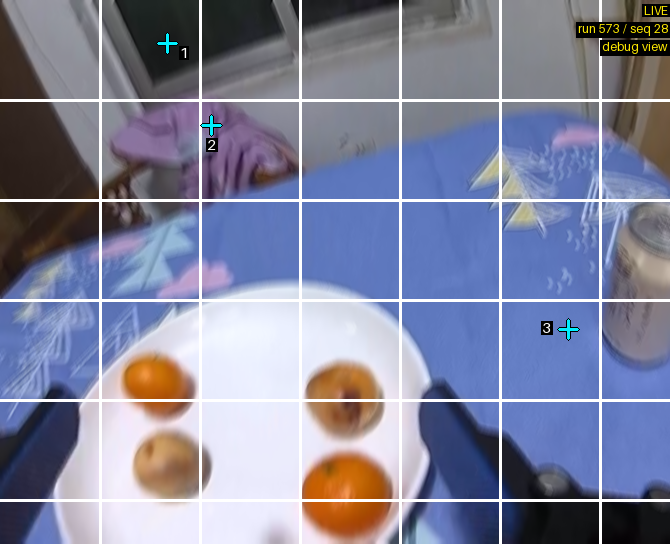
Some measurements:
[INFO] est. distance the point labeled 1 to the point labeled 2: 21.1 in
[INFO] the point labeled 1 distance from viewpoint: 48.9 in
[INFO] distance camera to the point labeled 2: 38.7 in
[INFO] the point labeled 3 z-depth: 11.1 in
